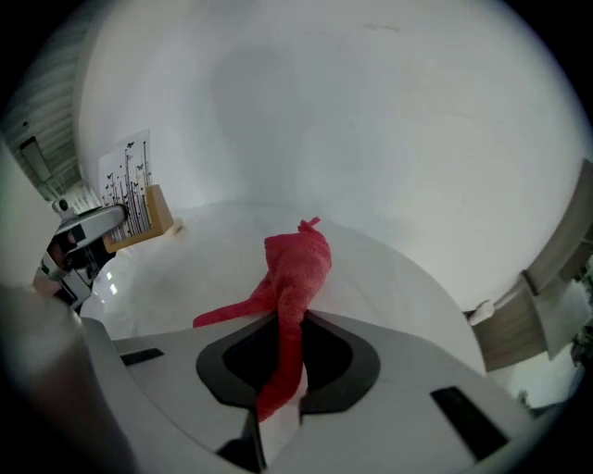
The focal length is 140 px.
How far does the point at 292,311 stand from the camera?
87 mm

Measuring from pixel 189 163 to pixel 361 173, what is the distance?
45.3cm

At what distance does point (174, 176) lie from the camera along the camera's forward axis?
36.4 centimetres

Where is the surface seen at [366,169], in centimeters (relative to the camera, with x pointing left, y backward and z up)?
(-13.3, -23.3, 13.1)

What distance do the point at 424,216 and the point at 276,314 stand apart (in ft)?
1.169

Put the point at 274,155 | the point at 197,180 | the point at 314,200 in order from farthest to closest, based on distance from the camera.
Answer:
the point at 197,180, the point at 314,200, the point at 274,155

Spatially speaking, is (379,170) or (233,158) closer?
(379,170)

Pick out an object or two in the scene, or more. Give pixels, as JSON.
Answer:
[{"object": "red cloth", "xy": [295, 269]}]

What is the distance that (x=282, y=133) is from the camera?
0.230 meters

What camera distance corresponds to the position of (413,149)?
0.586 ft

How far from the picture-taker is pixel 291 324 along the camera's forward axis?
0.272 ft

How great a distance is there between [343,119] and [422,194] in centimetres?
21.3

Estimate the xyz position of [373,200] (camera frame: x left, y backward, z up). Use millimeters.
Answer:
(-164, -268, 82)

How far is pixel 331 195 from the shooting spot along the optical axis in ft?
0.951

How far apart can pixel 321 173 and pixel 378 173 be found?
4.42 inches

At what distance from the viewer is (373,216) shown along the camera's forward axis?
0.291m

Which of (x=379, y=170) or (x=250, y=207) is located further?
(x=250, y=207)

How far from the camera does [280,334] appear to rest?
0.275 feet
